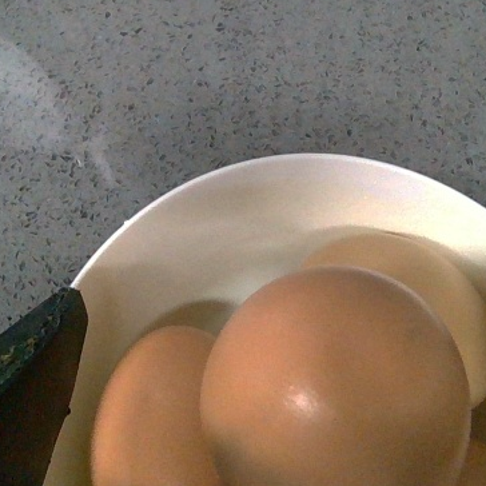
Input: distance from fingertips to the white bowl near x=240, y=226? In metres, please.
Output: 0.039 m.
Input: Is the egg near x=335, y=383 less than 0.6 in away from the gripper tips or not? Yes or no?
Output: No.
